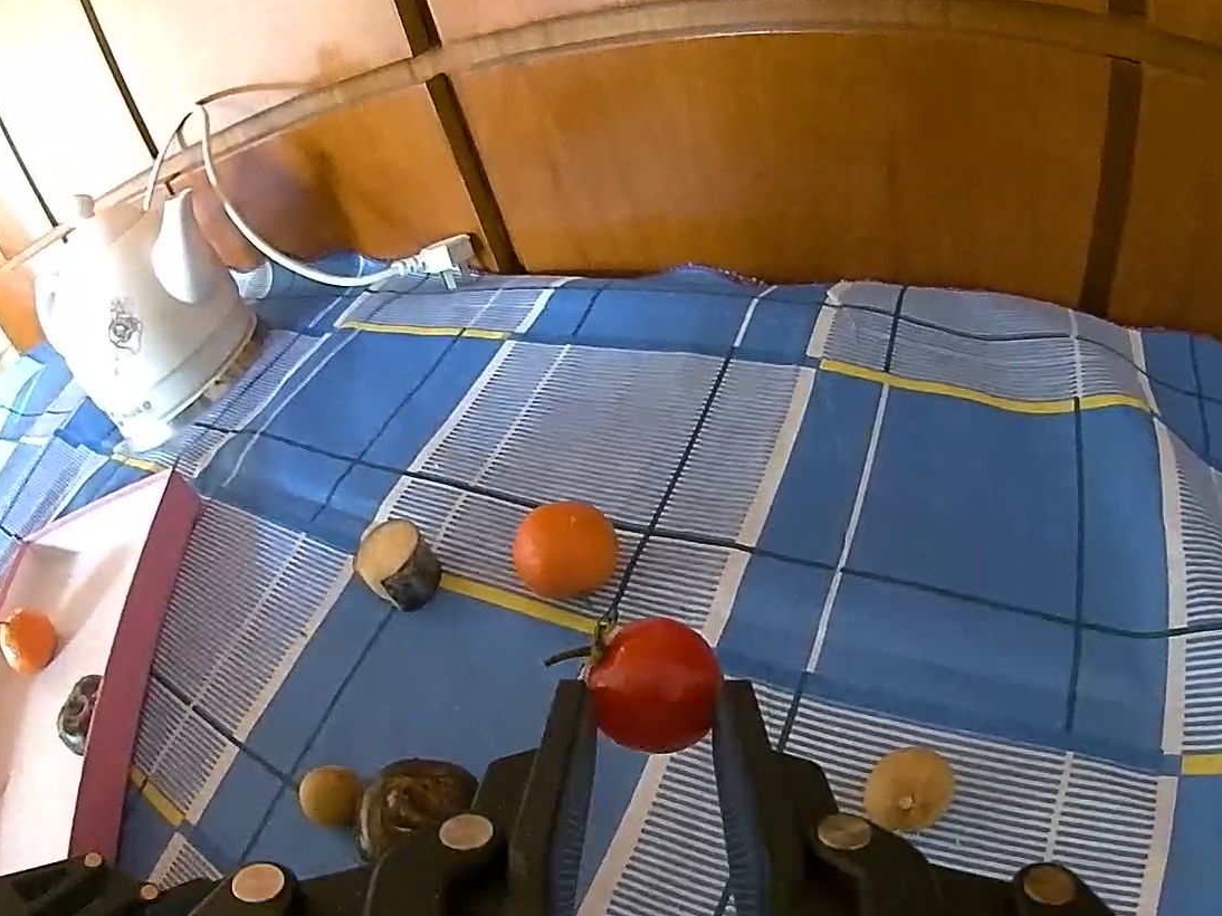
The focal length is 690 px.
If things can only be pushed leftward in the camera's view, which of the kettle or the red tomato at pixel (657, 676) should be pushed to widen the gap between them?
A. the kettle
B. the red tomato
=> A
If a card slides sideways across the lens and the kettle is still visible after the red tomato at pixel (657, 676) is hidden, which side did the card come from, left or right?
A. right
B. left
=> A
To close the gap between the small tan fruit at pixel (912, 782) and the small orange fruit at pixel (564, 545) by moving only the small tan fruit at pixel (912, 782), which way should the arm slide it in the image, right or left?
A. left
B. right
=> A
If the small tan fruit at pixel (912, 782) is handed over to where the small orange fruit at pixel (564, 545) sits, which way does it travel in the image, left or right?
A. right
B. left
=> B
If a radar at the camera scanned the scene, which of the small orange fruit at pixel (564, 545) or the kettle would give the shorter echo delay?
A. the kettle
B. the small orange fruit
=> B
